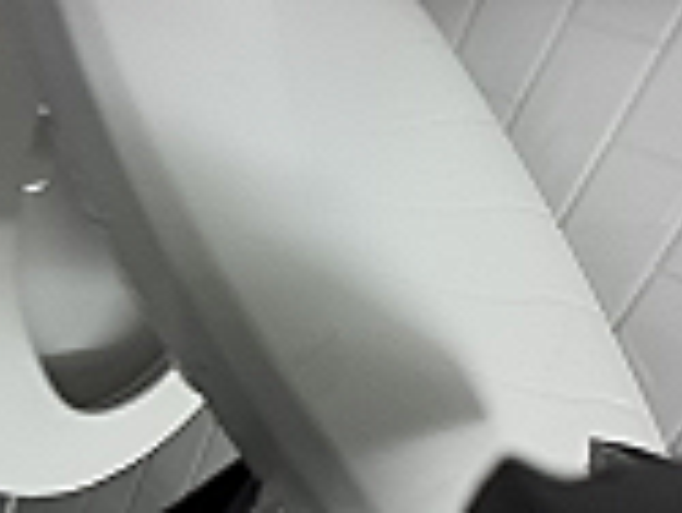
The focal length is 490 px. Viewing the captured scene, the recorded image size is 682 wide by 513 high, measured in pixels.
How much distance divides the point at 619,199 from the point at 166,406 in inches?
18.35

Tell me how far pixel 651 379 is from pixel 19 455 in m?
0.511

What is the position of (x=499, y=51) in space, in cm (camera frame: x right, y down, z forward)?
(15.2, -19.6, 47.3)

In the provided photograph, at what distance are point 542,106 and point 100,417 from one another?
19.00 inches

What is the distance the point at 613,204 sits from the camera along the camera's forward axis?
0.433 meters

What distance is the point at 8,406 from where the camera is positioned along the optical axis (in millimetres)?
332

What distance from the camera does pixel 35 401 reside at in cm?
34.9

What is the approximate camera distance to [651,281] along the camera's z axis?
1.386ft

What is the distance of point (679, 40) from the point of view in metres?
0.419

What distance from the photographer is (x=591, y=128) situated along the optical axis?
17.27 inches

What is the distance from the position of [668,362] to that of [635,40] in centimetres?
28.3

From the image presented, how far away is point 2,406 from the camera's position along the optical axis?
327mm

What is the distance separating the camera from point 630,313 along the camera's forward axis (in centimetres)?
42.7

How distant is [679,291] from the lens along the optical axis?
0.418 m

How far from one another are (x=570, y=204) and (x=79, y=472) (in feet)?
1.579

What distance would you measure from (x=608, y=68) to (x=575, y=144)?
0.071m

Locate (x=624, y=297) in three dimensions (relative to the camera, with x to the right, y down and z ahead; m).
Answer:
(0.250, 0.036, 0.428)

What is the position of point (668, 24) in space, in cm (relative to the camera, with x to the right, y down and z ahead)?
(28.1, -19.9, 42.2)
